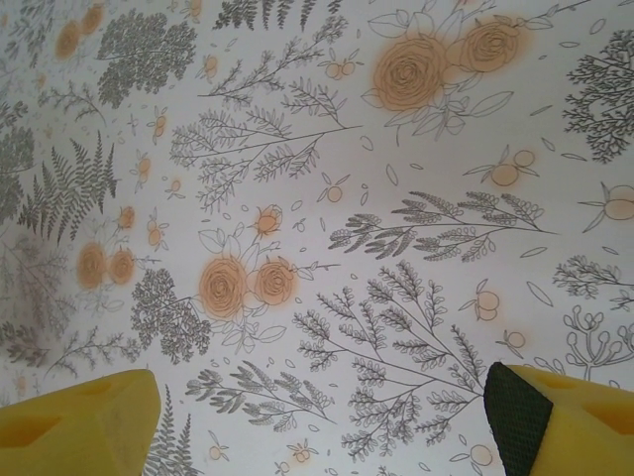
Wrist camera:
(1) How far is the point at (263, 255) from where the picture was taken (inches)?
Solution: 9.6 inches
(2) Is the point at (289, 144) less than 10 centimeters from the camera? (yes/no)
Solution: no
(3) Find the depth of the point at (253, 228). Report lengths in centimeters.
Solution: 24.9 centimeters
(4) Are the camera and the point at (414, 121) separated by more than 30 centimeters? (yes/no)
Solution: no
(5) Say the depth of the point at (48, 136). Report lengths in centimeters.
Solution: 38.4 centimeters
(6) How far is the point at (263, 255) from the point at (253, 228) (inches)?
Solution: 0.8 inches
